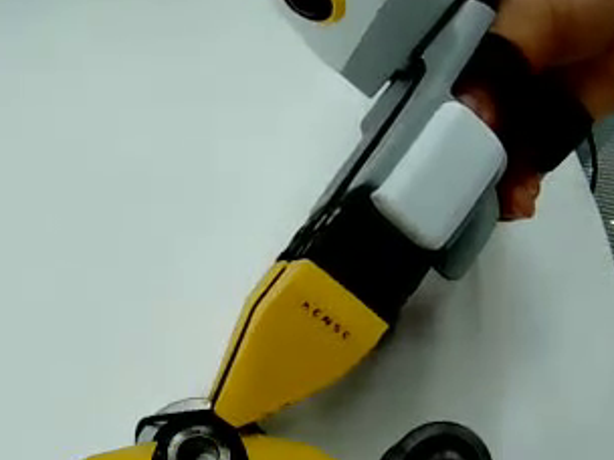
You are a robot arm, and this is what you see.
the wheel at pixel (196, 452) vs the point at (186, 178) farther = point at (186, 178)
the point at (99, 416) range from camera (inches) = 5
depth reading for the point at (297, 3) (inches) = 5
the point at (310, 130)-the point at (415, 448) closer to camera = point at (415, 448)
